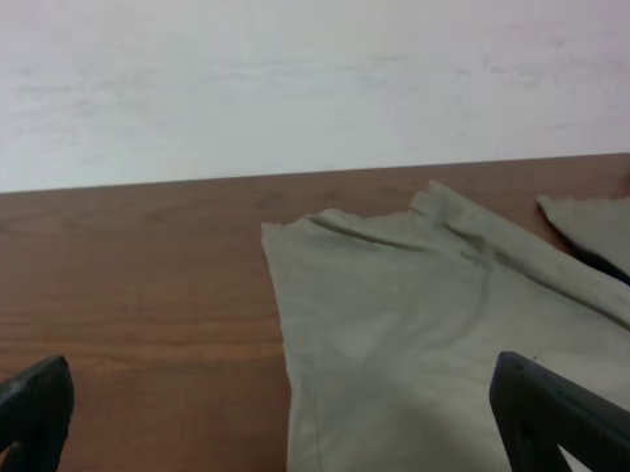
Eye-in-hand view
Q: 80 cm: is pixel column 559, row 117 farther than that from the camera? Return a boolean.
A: false
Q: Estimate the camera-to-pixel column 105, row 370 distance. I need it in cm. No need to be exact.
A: 31 cm
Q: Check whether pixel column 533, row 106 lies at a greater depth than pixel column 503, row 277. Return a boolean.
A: true
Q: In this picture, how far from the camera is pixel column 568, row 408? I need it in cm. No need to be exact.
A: 7 cm
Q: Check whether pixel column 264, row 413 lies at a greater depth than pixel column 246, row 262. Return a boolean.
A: false
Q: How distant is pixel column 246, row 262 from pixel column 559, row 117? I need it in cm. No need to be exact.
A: 49 cm
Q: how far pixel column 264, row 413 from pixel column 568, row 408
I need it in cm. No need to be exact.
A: 23 cm
